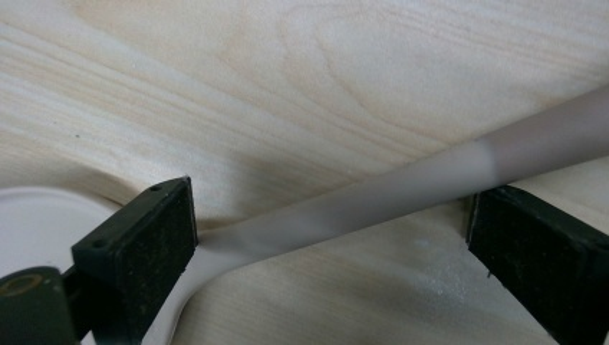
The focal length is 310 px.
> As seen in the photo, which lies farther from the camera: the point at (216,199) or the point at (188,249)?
the point at (216,199)
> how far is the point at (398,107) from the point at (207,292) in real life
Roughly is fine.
roughly 10cm
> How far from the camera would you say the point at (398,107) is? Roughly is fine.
roughly 10cm
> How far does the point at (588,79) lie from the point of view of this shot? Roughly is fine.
roughly 9cm
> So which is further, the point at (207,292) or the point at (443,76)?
the point at (207,292)
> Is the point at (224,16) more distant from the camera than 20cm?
nope
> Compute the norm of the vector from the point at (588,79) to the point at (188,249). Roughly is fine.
roughly 12cm
